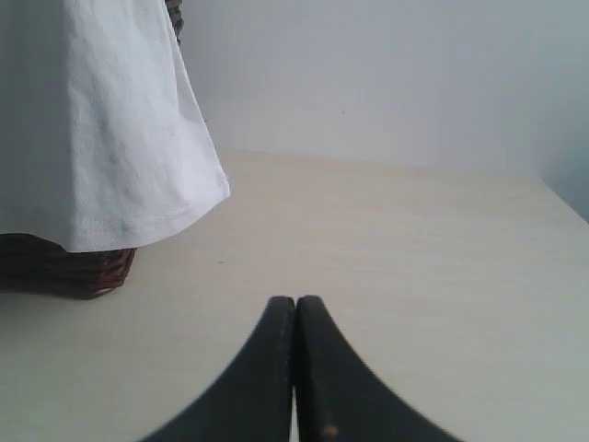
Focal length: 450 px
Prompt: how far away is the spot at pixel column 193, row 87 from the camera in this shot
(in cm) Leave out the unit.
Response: 66

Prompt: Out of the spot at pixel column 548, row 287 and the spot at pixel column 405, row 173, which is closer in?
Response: spot at pixel column 548, row 287

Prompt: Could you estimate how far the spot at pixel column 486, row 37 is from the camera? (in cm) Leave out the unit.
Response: 63

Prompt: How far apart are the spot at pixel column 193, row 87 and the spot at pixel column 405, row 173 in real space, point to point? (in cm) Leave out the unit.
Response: 34

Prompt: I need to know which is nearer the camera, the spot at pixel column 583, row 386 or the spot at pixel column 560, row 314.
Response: spot at pixel column 583, row 386

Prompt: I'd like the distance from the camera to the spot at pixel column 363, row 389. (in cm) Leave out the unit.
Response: 7

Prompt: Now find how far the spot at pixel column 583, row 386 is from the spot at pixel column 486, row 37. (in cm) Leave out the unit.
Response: 46

